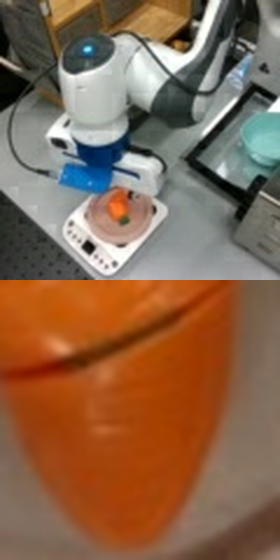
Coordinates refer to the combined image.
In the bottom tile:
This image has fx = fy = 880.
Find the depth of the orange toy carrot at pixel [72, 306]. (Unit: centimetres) Close to 11.0 cm.
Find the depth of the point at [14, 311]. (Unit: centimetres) Close to 11.0 cm.
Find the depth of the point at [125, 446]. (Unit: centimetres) Close to 12.0 cm.
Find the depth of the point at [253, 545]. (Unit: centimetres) Close to 14.9 cm.
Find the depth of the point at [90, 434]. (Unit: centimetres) Close to 11.8 cm.
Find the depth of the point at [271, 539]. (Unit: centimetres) Close to 14.8 cm.
